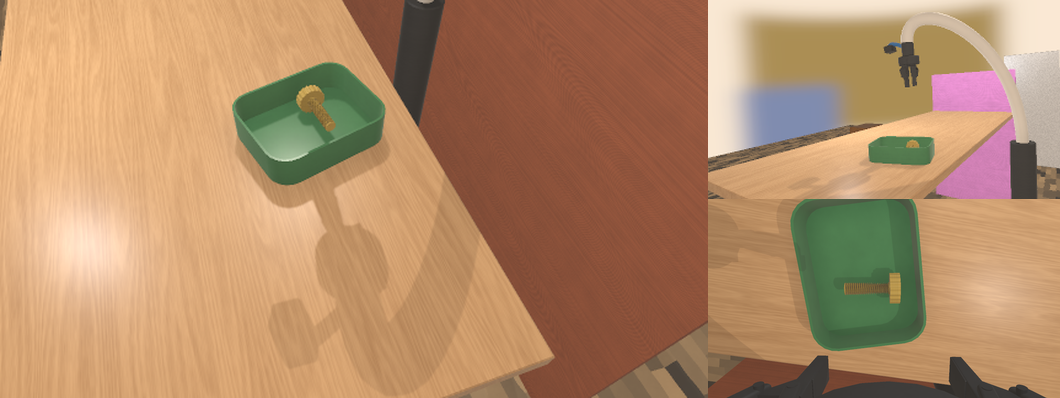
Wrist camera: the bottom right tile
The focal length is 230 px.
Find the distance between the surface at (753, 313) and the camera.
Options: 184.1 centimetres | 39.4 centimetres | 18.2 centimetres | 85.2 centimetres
39.4 centimetres
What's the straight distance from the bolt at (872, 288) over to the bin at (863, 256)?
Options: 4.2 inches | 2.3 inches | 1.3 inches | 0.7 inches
2.3 inches
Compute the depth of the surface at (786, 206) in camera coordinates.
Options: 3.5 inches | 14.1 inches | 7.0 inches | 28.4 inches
14.1 inches
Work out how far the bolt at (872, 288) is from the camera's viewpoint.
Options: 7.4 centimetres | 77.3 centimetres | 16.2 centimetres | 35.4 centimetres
35.4 centimetres
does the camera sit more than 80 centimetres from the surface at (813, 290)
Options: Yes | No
No
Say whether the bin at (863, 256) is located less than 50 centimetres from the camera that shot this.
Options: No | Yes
Yes
